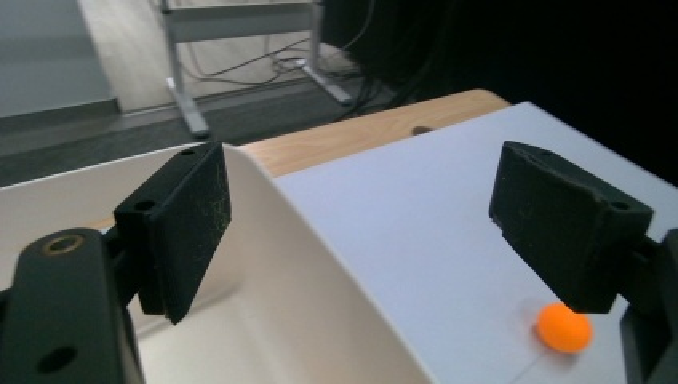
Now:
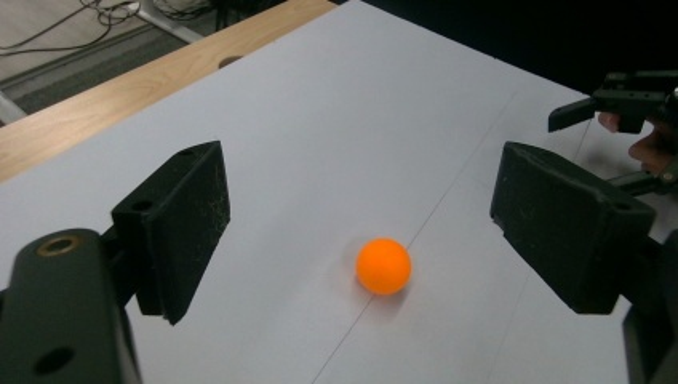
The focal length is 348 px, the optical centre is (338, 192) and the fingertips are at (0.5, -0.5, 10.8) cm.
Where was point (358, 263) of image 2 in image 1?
[540, 319]
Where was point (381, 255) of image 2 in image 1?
[564, 318]
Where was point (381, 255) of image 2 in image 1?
[564, 318]
